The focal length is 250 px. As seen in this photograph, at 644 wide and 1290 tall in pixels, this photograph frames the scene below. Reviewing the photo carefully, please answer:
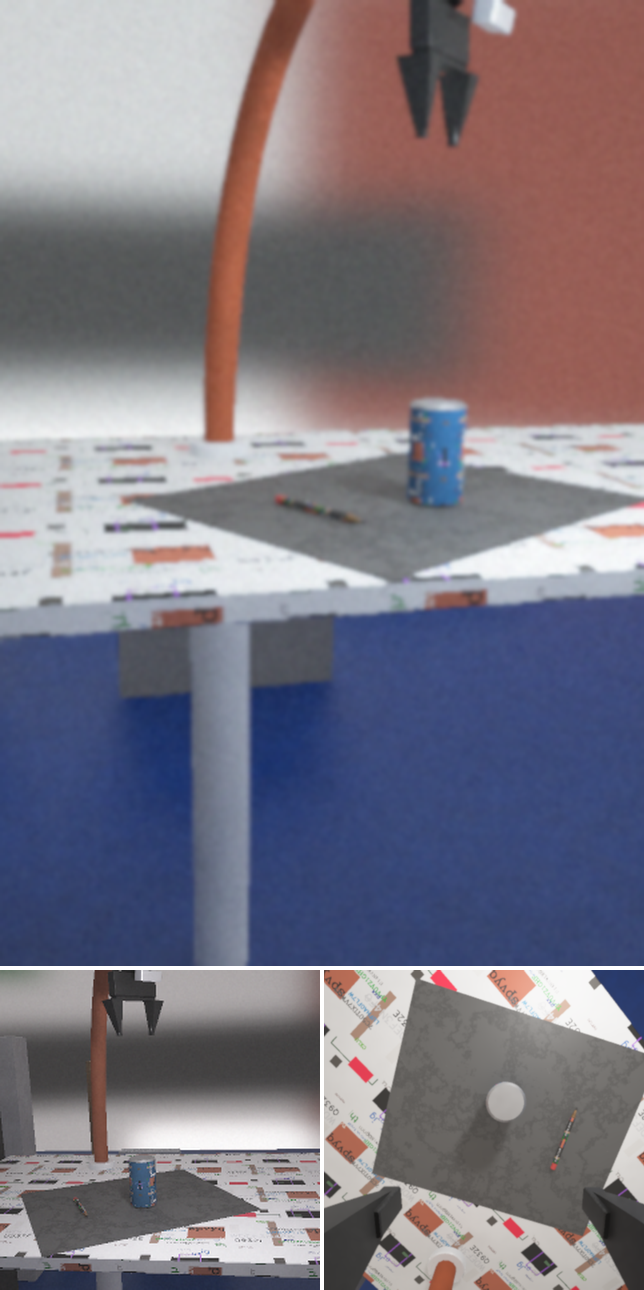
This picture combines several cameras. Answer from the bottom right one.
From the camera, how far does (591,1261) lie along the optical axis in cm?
58.9

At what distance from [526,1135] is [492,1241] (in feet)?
0.880

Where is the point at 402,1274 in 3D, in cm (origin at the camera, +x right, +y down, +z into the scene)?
(-20.2, 35.7, 62.3)

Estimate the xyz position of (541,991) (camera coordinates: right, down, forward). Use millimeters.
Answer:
(111, -268, 481)

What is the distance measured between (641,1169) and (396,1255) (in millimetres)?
604

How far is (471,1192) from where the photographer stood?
1.870 feet

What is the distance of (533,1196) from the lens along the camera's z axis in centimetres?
56.4

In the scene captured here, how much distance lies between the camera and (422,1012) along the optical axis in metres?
0.500

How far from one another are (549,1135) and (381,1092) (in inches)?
14.54

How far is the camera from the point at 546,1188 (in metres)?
0.558

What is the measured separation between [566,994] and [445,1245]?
23.93 inches

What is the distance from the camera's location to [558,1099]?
0.518 metres

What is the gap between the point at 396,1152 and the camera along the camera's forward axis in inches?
22.08

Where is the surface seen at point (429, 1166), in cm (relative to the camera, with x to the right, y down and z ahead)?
(-12.2, 8.1, 56.3)

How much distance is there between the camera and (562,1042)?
0.496 meters

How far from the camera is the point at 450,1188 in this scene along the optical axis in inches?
22.48

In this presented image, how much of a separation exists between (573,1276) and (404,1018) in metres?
0.697
